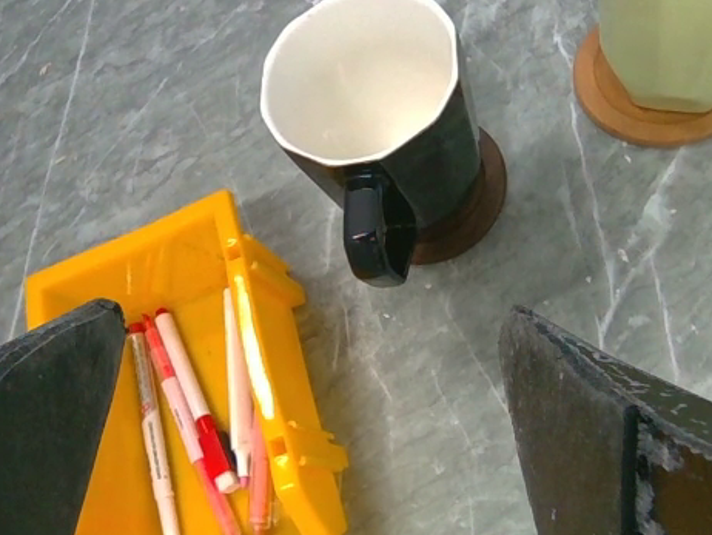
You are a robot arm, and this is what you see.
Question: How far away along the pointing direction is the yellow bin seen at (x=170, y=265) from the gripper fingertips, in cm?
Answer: 12.5 cm

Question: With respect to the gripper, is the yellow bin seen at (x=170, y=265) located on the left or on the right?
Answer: Left

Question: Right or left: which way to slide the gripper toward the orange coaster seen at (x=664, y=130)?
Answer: Right

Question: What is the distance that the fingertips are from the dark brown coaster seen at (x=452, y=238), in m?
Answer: 0.208 m

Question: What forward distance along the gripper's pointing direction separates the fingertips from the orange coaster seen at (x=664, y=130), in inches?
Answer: 6.7 in

